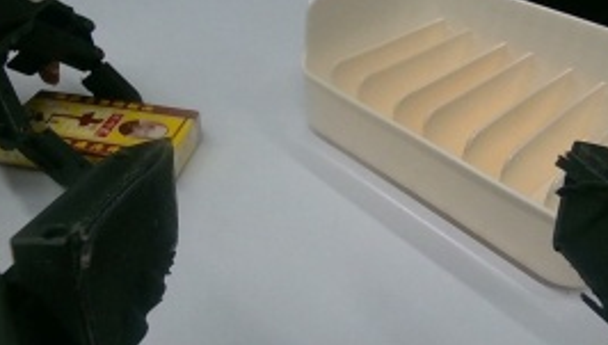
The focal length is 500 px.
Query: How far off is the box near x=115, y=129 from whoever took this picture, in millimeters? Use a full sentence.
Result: From where the picture was taken, the box near x=115, y=129 is about 320 mm away.
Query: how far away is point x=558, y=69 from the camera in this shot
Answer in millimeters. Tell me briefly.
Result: The picture puts point x=558, y=69 at a depth of 332 mm.
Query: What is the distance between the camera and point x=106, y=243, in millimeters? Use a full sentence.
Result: The estimated depth of point x=106, y=243 from the camera is 69 mm.
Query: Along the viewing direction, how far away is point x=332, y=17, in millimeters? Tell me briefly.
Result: Point x=332, y=17 appears at a camera distance of 346 mm.
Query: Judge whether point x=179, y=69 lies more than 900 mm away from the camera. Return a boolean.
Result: false
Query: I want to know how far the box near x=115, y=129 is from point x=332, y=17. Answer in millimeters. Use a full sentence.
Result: The vector from the box near x=115, y=129 to point x=332, y=17 has a length of 165 mm.
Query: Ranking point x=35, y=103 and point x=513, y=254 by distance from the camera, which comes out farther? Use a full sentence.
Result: Between point x=35, y=103 and point x=513, y=254, the greater distance from the camera belongs to point x=35, y=103.
